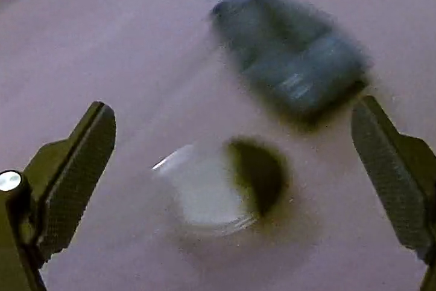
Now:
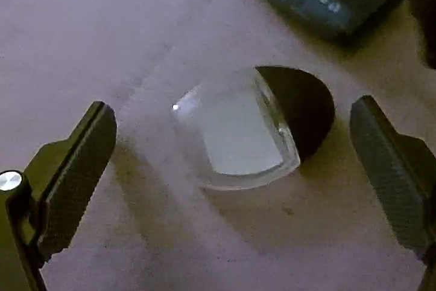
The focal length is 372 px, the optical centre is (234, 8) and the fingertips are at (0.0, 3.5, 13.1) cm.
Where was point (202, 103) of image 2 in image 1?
[181, 164]
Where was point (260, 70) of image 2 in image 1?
[230, 144]
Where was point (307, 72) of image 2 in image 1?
[273, 144]
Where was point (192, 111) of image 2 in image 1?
[173, 170]
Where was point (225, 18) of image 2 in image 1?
[206, 92]
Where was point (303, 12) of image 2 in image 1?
[274, 93]
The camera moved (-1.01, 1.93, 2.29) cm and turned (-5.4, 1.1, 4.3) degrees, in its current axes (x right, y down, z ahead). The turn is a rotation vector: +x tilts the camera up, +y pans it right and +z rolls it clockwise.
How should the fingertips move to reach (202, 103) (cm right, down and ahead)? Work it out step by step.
In image 1: (181, 164)
Lens distortion: too large to triangulate
Depth ≈ 12.7 cm
Right of the camera = (x - centre x) * depth / focal length = (202 - 234) * 12.7 / 372 = -1.1 cm
Down from the camera = (y - centre y) * depth / focal length = (103 - 8) * 12.7 / 372 = 3.2 cm
Offset = (right, down, depth) - fingertips = (-1.1, 3.2, 12.7) - (0.0, 3.5, 13.1) = (-1.1, -0.3, -0.4) cm
Would the fingertips close on that exact spot? yes
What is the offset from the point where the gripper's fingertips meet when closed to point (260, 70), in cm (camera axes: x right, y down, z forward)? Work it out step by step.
In image 1: (230, 144)
Lens distortion: too large to triangulate
Depth ≈ 12.5 cm
Right of the camera = (x - centre x) * depth / focal length = (260 - 234) * 12.5 / 372 = 0.9 cm
Down from the camera = (y - centre y) * depth / focal length = (70 - 8) * 12.5 / 372 = 2.1 cm
Offset = (right, down, depth) - fingertips = (0.9, 2.1, 12.5) - (0.0, 3.5, 13.1) = (0.9, -1.4, -0.6) cm
Would the fingertips close on that exact spot? maybe
